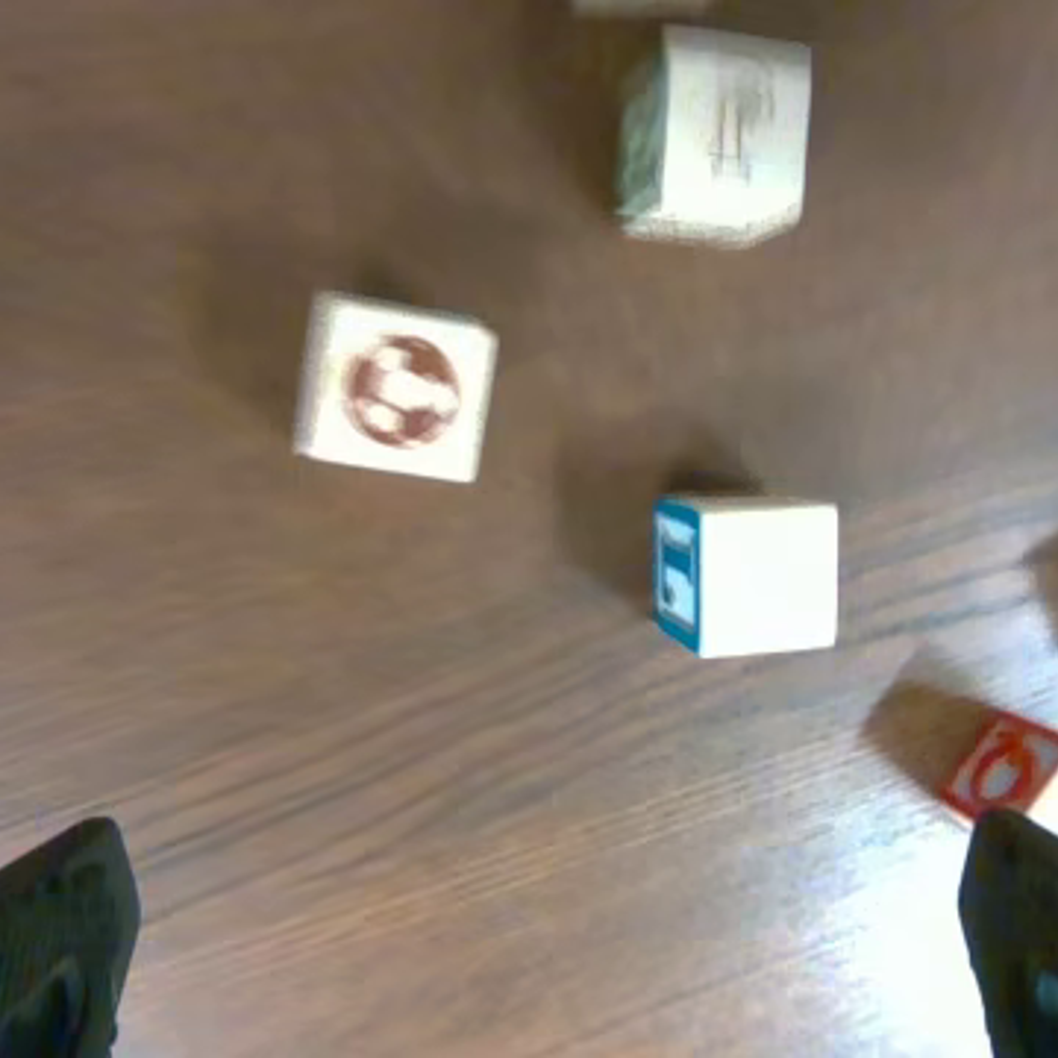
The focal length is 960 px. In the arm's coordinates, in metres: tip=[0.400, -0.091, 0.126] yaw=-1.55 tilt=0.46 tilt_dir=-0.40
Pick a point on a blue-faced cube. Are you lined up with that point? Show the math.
Blue-faced cube: pixel (745, 577)
Where the gripper would land: (441, 660)
Gap right in the picture ≈ 0.060 m
Gap up in the picture ≈ 0.022 m
Picture right, in the arm's axes = (cos(yaw), sin(yaw)) = (cos(-1.55), sin(-1.55)) = (0.021, -1.000)
Picture up, in the arm's axes = (-sin(yaw), cos(yaw)) = (1.000, 0.021)
Move = gap right · picture right + gap up · picture up = 0.060 · (0.021, -1.000) + 0.022 · (1.000, 0.021) = (0.023, -0.060) m
Goal = tip + move = (0.400, -0.091) + (0.023, -0.060) = (0.423, -0.151) m
Length of the move = √(0.023² + (-0.060)²) = 0.064 m
Lined up (within 0.02 m)? 0.064 ≥ 0.02, so no
